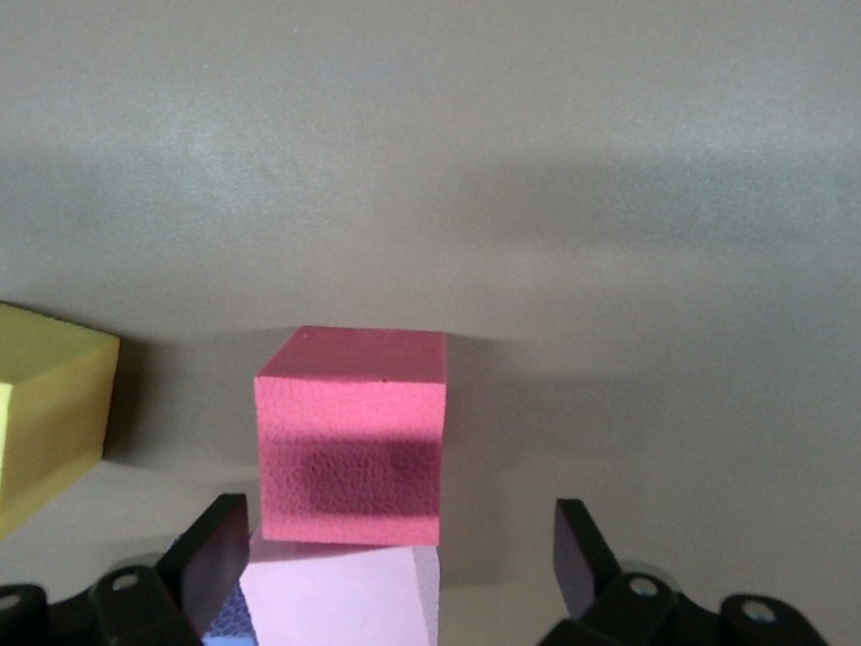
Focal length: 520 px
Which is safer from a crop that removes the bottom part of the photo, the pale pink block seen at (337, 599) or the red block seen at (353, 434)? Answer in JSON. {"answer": "the red block"}
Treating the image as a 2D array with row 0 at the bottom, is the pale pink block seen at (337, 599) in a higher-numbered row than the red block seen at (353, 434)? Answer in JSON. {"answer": "no"}
